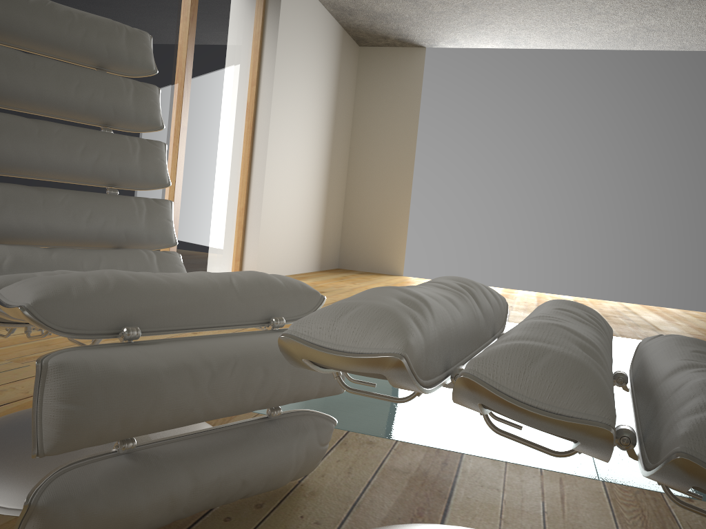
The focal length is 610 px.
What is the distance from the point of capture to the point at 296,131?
523 centimetres

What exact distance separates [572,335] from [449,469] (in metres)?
0.84

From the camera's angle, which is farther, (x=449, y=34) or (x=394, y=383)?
(x=449, y=34)

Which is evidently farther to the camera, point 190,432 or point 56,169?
point 56,169

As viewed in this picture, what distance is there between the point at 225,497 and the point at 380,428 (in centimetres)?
62

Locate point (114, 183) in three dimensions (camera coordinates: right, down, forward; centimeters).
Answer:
(-58, -15, 150)

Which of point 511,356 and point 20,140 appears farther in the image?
point 20,140

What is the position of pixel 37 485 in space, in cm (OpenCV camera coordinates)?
(-40, 30, 77)

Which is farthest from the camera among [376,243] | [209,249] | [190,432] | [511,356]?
[376,243]

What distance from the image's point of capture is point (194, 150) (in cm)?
402

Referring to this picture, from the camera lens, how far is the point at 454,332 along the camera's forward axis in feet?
2.21

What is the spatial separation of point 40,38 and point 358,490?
1229 millimetres

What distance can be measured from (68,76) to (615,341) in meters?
3.02

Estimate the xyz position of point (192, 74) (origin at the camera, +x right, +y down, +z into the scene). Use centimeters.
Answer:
(-102, -109, 390)

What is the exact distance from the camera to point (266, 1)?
472cm

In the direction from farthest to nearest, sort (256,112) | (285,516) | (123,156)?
1. (256,112)
2. (123,156)
3. (285,516)

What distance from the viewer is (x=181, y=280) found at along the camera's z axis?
3.24 feet

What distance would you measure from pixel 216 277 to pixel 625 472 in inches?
40.6

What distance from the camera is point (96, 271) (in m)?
0.91

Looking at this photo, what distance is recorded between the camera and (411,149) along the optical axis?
21.4 ft

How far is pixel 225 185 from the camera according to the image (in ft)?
14.6

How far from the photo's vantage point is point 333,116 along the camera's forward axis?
6.11m

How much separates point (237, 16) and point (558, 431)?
440cm
